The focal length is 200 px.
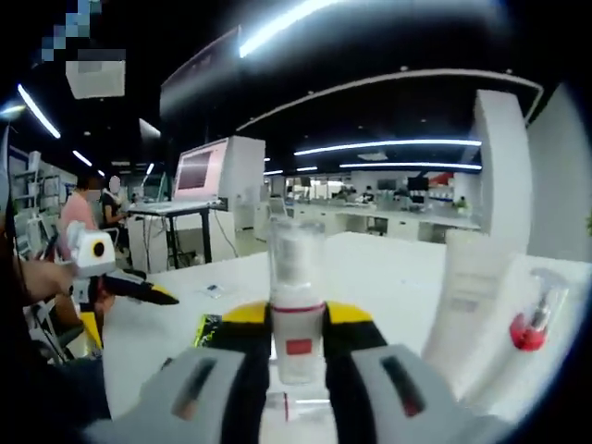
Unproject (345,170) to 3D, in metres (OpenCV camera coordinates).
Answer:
(1.315, -1.265, 4.860)

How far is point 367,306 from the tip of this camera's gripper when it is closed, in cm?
26.4

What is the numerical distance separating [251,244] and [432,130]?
4.385 m

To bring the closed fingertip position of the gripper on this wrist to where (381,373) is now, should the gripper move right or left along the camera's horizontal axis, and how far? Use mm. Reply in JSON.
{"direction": "right", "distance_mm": 18}

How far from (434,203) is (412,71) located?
10.449 feet

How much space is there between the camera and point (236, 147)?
4.306m

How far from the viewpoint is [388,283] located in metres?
0.422

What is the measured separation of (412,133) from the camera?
3372 mm

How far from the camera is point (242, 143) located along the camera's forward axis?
440.2cm

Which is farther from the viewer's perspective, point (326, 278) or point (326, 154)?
point (326, 154)

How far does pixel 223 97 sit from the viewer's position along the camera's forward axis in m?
0.548

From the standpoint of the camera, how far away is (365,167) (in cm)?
467.6

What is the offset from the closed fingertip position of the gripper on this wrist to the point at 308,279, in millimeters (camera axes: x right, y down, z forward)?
(-5, -28, -42)

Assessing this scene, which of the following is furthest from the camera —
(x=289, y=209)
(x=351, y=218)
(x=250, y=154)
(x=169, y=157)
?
(x=250, y=154)

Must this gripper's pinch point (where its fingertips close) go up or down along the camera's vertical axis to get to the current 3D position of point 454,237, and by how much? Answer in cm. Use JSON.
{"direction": "up", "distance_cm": 4.4}

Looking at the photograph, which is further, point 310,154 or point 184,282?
point 310,154

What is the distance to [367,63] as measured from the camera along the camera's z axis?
5.645ft

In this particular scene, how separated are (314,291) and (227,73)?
28.47 inches

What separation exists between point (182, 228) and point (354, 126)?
12.342 ft

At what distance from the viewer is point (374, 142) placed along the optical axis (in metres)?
4.085

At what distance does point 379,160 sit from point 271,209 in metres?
3.090

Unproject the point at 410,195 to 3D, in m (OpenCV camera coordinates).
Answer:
(2.833, -0.576, 4.167)

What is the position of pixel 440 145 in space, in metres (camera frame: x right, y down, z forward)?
(3.443, -1.736, 3.399)

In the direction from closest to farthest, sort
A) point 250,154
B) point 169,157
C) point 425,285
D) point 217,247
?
1. point 425,285
2. point 169,157
3. point 217,247
4. point 250,154

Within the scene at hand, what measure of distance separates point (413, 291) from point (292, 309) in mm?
408

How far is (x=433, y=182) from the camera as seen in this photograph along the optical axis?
3.947 metres

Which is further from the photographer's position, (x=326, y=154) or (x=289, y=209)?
(x=326, y=154)
